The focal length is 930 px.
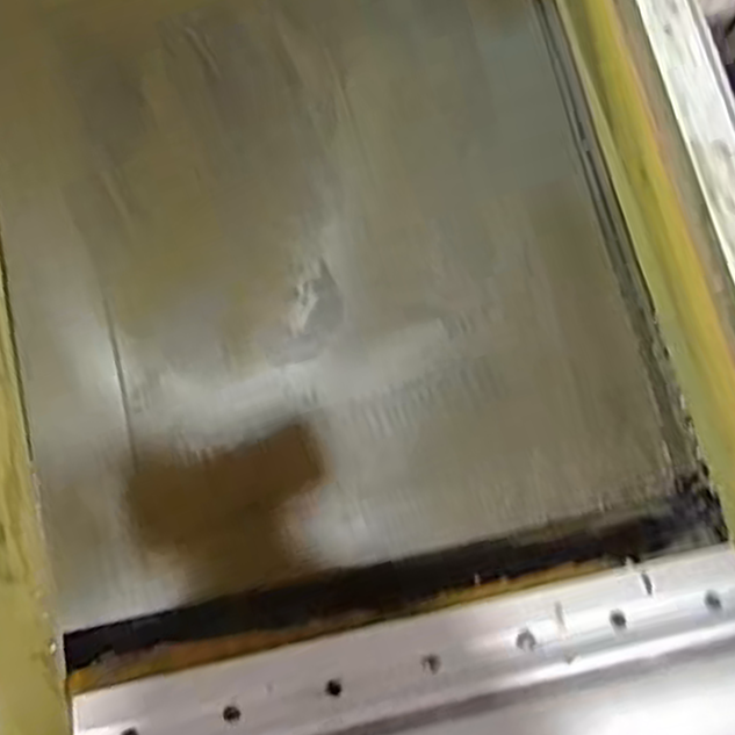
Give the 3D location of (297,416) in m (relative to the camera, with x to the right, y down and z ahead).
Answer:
(-0.040, 0.026, 0.525)

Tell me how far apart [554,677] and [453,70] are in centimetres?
34.5

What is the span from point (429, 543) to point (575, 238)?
0.199 metres

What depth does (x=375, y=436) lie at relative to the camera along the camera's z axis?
0.528m

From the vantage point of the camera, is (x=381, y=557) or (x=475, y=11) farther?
(x=475, y=11)

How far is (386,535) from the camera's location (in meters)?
0.521

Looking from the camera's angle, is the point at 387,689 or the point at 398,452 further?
the point at 398,452

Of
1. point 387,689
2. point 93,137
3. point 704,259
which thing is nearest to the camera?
point 387,689

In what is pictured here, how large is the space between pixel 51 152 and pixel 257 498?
9.10 inches

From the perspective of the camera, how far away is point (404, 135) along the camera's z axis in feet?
1.801

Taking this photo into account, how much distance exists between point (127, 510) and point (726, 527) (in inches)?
13.01

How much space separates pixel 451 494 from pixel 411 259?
0.134 meters

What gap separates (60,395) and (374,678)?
219 millimetres

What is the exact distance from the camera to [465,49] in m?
0.570

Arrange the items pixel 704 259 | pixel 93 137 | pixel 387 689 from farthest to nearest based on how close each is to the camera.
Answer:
1. pixel 704 259
2. pixel 93 137
3. pixel 387 689

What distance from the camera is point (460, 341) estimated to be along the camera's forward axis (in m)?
0.540

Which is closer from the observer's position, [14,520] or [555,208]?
[14,520]

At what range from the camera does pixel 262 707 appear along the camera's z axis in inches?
18.34

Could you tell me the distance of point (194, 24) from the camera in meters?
0.537

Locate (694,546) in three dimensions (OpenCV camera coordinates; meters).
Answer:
(0.172, 0.092, 0.525)

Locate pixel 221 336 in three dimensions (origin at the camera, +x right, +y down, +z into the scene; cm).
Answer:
(-8.4, -1.8, 52.3)

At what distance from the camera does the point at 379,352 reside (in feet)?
1.755

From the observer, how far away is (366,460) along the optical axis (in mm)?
527
